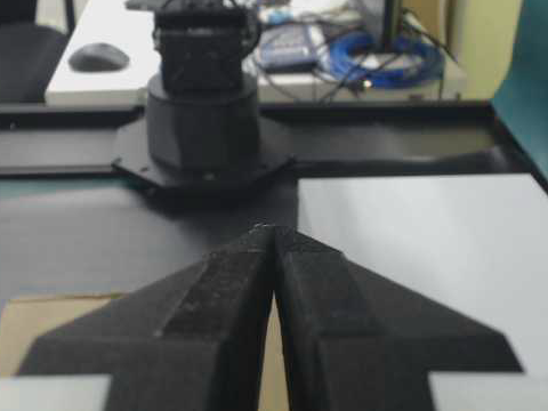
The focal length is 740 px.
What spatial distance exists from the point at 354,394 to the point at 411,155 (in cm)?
72.1

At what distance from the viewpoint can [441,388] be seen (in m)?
0.079

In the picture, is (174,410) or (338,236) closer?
(174,410)

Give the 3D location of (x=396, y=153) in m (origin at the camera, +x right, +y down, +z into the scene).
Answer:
(0.130, -0.055, 0.789)

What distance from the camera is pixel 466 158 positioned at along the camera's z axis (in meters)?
0.778

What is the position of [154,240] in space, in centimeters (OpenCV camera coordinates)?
(-10.1, 2.9, 62.6)

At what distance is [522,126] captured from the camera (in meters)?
0.836

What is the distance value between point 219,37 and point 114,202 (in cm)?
17.9

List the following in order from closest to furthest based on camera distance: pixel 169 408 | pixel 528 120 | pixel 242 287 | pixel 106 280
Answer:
1. pixel 169 408
2. pixel 242 287
3. pixel 106 280
4. pixel 528 120

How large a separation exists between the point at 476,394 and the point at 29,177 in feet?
2.312

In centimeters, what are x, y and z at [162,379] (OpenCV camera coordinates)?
(-1.2, 1.9, 8.0)

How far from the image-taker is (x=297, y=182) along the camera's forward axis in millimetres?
724

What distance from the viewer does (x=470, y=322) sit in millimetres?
92

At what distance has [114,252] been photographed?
23.90 inches

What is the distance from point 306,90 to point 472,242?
50.5cm

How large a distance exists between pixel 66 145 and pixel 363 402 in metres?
0.766

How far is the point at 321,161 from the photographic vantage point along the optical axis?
0.767m

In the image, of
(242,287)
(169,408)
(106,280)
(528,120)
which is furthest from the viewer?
(528,120)

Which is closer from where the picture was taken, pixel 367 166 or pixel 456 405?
pixel 456 405

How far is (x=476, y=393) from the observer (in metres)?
0.078

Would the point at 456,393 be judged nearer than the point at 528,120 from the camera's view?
Yes

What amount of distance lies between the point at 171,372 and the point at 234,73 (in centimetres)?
62.1

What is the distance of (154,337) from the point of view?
8.8 cm
